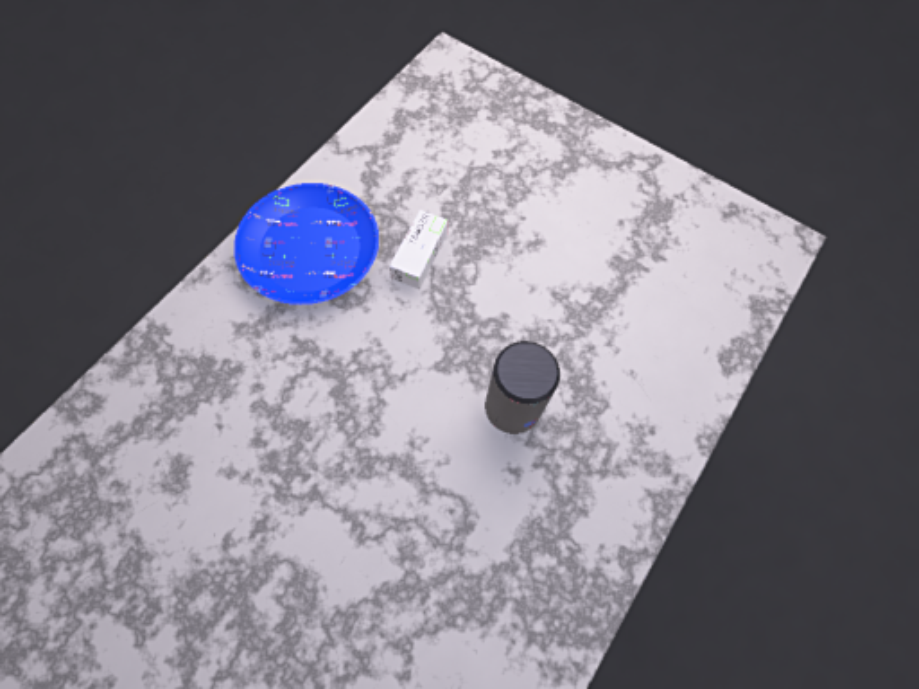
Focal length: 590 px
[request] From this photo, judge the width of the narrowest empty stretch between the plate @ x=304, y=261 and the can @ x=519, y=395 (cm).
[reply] approximately 20.6 centimeters
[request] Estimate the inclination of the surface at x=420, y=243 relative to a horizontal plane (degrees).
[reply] approximately 0°
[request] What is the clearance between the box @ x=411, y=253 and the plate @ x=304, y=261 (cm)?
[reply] approximately 2.2 centimeters
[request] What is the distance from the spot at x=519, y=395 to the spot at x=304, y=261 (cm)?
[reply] approximately 35.1 centimeters
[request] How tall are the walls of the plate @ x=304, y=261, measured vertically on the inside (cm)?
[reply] approximately 1.8 centimeters
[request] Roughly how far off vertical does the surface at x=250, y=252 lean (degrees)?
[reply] approximately 55°
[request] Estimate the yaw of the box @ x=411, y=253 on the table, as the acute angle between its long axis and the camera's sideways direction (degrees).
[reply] approximately 68°
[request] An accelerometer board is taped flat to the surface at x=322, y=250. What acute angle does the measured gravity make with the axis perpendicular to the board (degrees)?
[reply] approximately 0°
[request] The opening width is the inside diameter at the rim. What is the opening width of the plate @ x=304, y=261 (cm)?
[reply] approximately 17.2 centimeters
